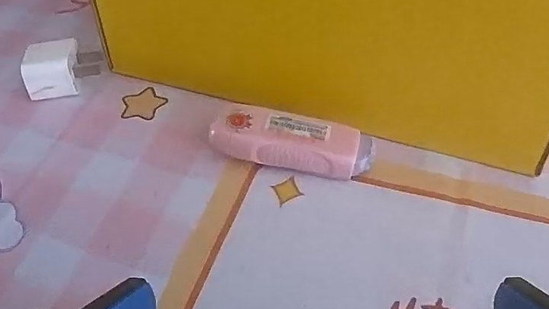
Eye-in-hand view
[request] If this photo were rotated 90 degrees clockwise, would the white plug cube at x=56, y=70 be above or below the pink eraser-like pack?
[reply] Above.
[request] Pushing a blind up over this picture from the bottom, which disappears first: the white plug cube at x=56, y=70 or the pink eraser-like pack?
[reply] The pink eraser-like pack.
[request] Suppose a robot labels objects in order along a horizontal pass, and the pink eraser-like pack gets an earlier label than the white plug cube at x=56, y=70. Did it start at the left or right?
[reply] Right.
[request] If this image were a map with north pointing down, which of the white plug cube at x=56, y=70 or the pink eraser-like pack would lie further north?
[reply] The pink eraser-like pack.
